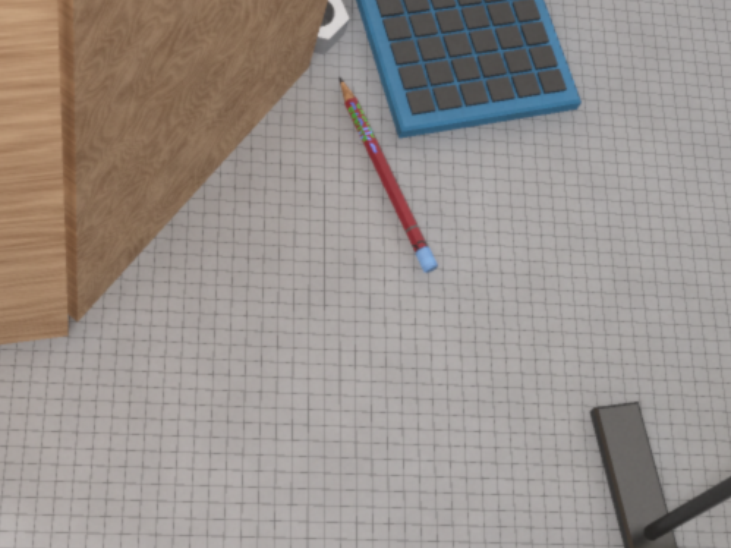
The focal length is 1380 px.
Operator: Quick one: depth of the point at (216, 95), in inches? A rough figure will do. Spell it out.
Robot: Thirty inches
Operator: How far apart, point to point, are the point at (482, 98) and the pencil near (388, 180), in inches? A rough figure will do. Spell it out.
Robot: Three inches
Operator: I'm trying to figure out how much farther back the point at (492, 308) is than the point at (101, 163). Any idea, in inches? A rough figure will do. Spell it out.
Robot: Eight inches
Operator: Given 50 inches, is the point at (85, 340) nearer the camera than that? (Y/N)
Robot: Y
Operator: For this image, determine the depth of the pencil near (388, 180). Give it in inches. A rough figure will do. Spell it out.
Robot: Thirty-five inches
Operator: Could you estimate how far the point at (255, 106) is from the camera, in inches? A rough figure will do. Spell it out.
Robot: Thirty-four inches
Operator: Please report the distance between the lens and the point at (267, 112). Give it in inches. A rough figure will do. Spell it out.
Robot: Thirty-five inches
